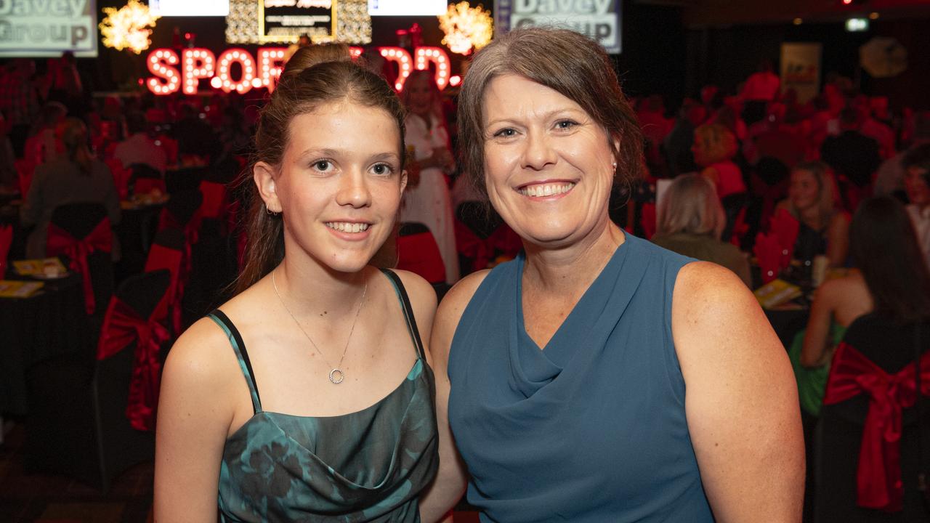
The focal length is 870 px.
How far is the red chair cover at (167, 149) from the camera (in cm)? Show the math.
Endpoints: (160, 134), (176, 163)
True span ≈ 36.0 cm
Span in pixels = √((176 − 160)² + (163 − 134)²) = 33 px
Distance = focal length × true span / span in pixels = 870 × 36.0 / 33 = 949.1 cm
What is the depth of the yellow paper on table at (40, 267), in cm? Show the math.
Endpoints: (14, 271), (66, 267)
True span ≈ 28.7 cm
Span in pixels = √((66 − 14)² + (271 − 267)²) = 52 px
Distance = focal length × true span / span in pixels = 870 × 28.7 / 52 = 480.2 cm
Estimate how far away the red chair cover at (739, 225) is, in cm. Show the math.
Endpoints: (746, 205), (734, 244)
True span ≈ 26.5 cm
Span in pixels = √((746 − 734)² + (244 − 205)²) = 41 px
Distance = focal length × true span / span in pixels = 870 × 26.5 / 41 = 562.3 cm
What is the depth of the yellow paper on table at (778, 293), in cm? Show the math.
Endpoints: (760, 305), (799, 287)
True span ≈ 20.6 cm
Span in pixels = √((799 − 760)² + (305 − 287)²) = 43 px
Distance = focal length × true span / span in pixels = 870 × 20.6 / 43 = 416.8 cm
